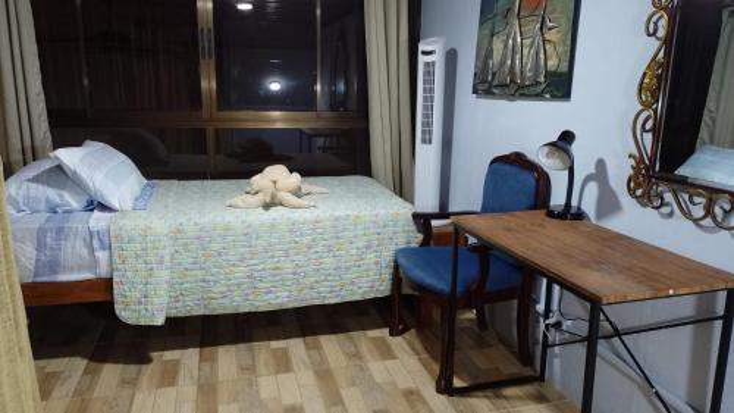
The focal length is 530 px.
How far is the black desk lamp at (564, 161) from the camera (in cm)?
201.0
